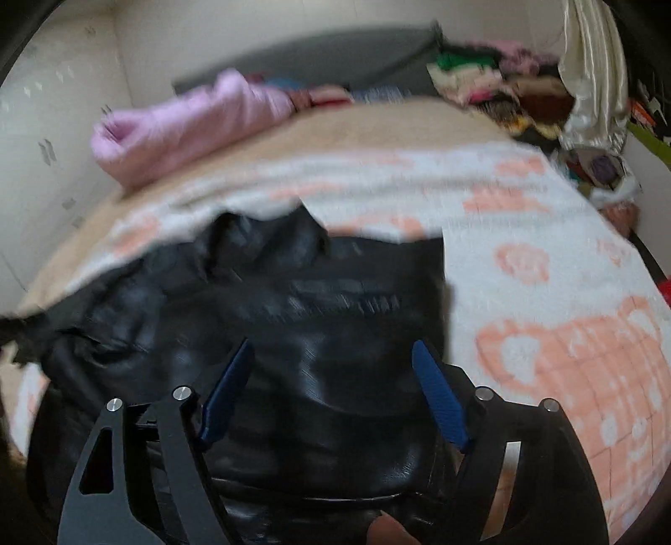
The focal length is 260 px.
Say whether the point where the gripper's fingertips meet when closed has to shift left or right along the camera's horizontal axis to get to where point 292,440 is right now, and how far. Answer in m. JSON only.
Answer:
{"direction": "left", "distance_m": 0.024}

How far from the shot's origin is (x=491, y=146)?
17.94 inches

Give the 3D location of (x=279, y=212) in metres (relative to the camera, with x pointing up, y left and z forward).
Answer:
(0.087, 0.075, 0.345)

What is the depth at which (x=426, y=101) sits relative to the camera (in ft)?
3.77

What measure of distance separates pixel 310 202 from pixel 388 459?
332mm

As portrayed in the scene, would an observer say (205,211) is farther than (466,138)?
No

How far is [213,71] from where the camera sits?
1.40 meters

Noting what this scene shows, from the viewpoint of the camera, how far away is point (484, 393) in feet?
0.23

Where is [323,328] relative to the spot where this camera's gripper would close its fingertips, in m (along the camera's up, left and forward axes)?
(0.001, 0.008, 0.038)

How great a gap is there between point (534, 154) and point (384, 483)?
2.049 feet

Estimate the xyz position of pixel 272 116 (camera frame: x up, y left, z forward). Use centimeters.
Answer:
(70.7, 27.2, 96.4)

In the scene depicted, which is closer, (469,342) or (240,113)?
(469,342)

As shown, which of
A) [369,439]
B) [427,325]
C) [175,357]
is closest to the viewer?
[369,439]

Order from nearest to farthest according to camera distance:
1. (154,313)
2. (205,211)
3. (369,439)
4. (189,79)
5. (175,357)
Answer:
(369,439)
(175,357)
(154,313)
(205,211)
(189,79)

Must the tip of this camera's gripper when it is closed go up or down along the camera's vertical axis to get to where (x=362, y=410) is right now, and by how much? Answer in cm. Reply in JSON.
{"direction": "down", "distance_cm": 3.7}

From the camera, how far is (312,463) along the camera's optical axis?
4.24 inches

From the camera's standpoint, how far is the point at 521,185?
0.33m

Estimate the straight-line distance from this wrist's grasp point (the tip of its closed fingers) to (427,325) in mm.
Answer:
65

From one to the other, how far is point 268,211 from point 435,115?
0.84m

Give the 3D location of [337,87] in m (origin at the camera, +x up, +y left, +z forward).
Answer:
(1.272, -0.026, 1.404)

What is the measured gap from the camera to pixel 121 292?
268 millimetres

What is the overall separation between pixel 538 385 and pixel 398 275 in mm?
139

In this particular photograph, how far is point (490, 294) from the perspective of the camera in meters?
0.20

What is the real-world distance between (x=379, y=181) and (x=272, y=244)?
212mm

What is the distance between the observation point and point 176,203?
446mm

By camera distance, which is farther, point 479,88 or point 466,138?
point 479,88

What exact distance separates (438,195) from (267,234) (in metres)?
0.24
